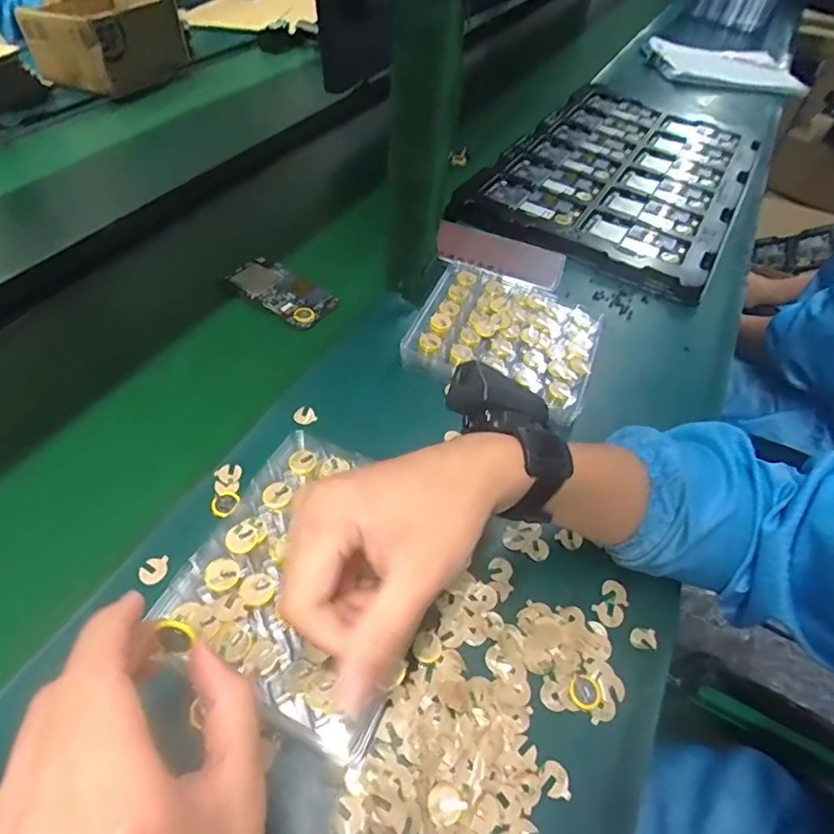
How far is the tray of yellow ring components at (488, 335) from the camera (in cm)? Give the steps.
Opposite edges: (420, 311), (589, 376)
Real size ~ 17.6 cm
Size in the image = sqrt((589 - 420)**2 + (376 - 311)**2) = 181 px
Focal length ~ 540 px
Depth = focal length * real size / size in the image = 540 * 17.6 / 181 = 52.5 cm
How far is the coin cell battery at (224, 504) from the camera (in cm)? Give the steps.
Opposite edges: (210, 503), (238, 502)
Real size ~ 2.1 cm
Size in the image = sqrt((238 - 210)**2 + (503 - 502)**2) = 28 px
Depth = focal length * real size / size in the image = 540 * 2.1 / 28 = 40.5 cm
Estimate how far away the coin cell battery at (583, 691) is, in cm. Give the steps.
Opposite edges: (585, 674), (585, 712)
Real size ~ 2.4 cm
Size in the image = 712 - 674 = 38 px
Depth = focal length * real size / size in the image = 540 * 2.4 / 38 = 34.1 cm
